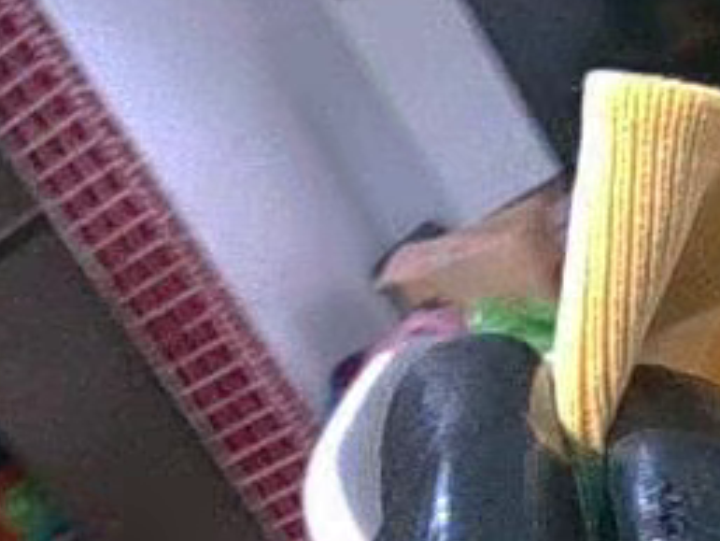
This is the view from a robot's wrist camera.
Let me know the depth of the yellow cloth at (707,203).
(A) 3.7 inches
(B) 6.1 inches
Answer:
(A) 3.7 inches
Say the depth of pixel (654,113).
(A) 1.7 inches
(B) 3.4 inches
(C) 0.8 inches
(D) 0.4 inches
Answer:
(B) 3.4 inches
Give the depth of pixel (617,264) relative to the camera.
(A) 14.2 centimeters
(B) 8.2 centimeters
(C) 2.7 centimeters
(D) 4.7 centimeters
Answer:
(B) 8.2 centimeters
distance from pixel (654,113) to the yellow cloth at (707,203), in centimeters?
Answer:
1.1 centimeters.
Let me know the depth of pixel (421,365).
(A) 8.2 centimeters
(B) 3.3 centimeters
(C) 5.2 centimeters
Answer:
(A) 8.2 centimeters
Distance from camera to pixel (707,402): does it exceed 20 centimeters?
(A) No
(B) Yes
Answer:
(A) No
